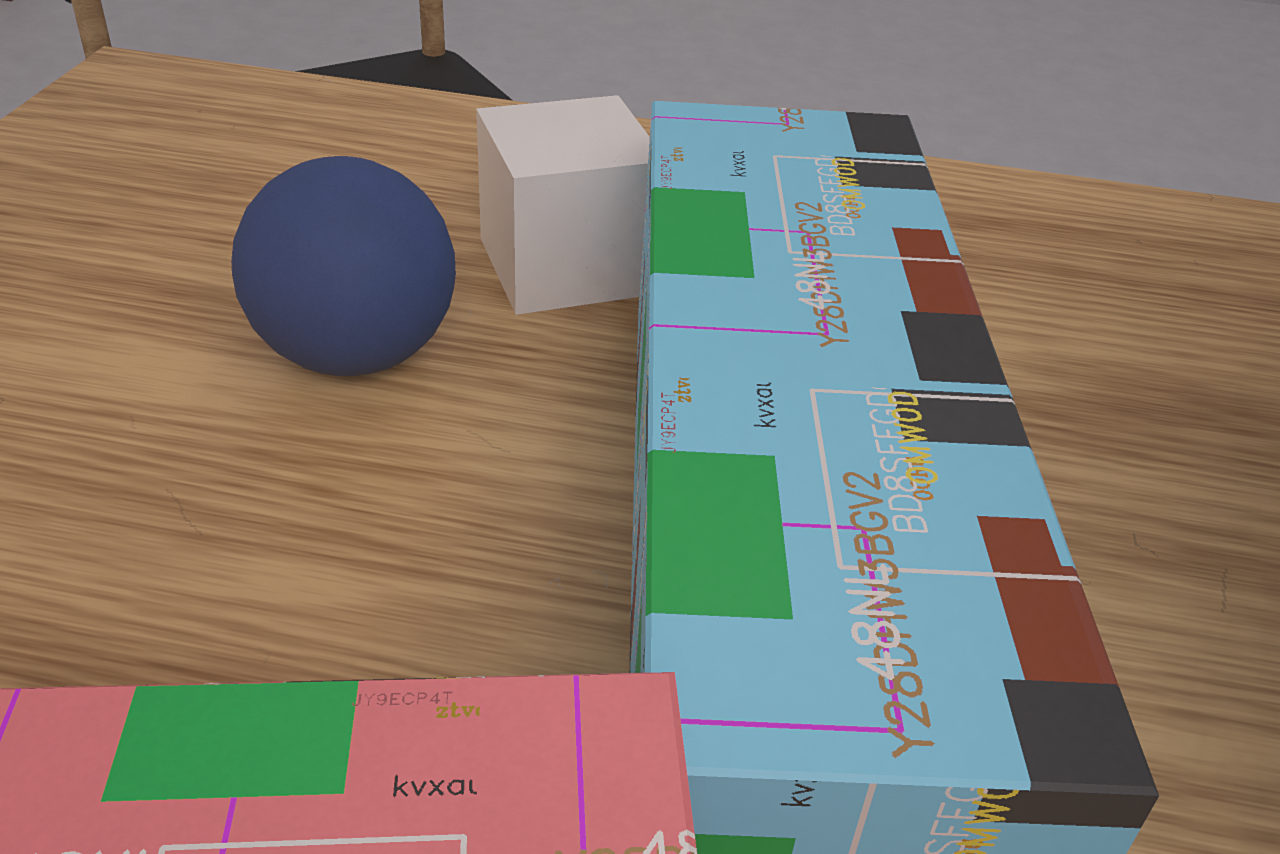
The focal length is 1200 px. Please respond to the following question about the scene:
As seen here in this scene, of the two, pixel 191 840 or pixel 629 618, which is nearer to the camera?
pixel 191 840

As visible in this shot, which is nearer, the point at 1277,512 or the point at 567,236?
the point at 1277,512

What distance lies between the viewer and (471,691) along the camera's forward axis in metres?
0.12

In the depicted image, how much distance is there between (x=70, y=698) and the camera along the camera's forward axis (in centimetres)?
11.4

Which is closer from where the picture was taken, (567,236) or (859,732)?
(859,732)

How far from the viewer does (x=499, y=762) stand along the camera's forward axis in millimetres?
111

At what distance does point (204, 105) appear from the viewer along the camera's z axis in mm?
446

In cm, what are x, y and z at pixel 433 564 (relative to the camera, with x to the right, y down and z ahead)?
(-4.7, 3.1, 27.2)

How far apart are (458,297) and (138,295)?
0.09 m

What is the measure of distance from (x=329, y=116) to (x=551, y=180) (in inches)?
6.12

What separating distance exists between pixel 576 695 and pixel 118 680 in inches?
6.37

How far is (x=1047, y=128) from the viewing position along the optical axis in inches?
97.79

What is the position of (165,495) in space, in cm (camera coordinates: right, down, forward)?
(-11.3, 1.6, 28.5)

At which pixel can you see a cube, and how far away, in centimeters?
[563,200], 33.2 centimeters

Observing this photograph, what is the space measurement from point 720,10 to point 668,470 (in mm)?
2893

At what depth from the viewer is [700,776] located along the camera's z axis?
154 mm

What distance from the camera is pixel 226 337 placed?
33.5cm

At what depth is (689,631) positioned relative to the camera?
172 millimetres
